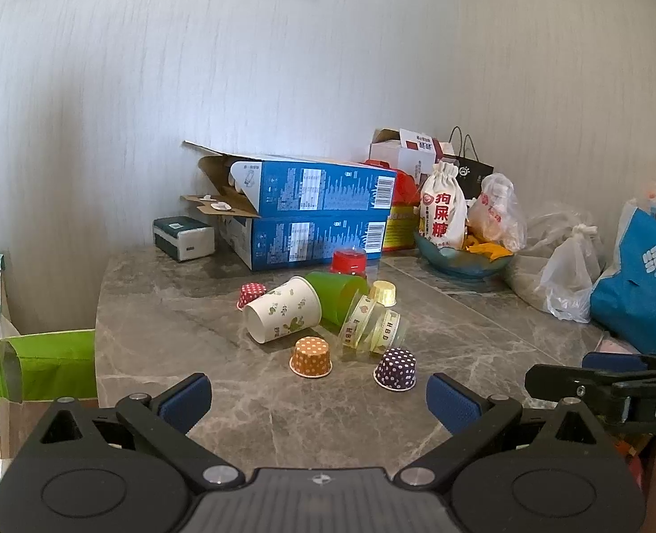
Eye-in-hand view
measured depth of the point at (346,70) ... 86 centimeters
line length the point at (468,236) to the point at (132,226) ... 81 centimeters
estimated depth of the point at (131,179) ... 65 centimeters
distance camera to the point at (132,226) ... 69 centimeters
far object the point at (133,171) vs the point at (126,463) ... The point at (133,171)
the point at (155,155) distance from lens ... 67 centimeters
